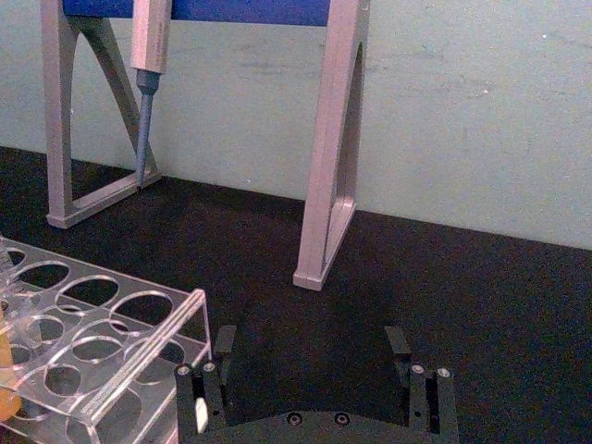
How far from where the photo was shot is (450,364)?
0.252m

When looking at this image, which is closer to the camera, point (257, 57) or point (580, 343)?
point (580, 343)

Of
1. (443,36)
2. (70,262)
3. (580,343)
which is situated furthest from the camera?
(443,36)

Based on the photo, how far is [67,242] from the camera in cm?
36.3

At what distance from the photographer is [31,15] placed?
0.492 meters

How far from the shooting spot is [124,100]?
1.429 feet

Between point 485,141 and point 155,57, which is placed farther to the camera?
point 485,141

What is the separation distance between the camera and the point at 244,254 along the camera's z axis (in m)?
0.360

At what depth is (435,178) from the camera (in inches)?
16.47

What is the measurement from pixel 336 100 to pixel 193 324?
18.7 centimetres

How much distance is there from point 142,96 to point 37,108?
1.238 feet

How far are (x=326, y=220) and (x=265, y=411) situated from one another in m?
0.147

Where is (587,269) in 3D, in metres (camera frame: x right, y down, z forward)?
(0.296, 0.048, 0.363)

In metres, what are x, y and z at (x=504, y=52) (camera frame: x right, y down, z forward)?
(0.203, -0.164, 0.348)

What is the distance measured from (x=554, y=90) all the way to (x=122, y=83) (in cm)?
46.0

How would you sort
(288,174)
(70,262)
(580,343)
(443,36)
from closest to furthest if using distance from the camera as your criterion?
(70,262) < (580,343) < (443,36) < (288,174)

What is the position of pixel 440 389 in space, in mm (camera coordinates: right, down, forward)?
(52, 60, 129)

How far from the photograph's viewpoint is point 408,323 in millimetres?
287

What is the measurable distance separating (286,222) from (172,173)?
0.213 meters

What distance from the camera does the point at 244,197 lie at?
0.479 m

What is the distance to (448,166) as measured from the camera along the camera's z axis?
0.409 metres

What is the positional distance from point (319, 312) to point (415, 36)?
28.8 cm

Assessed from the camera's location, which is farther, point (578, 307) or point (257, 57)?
point (257, 57)
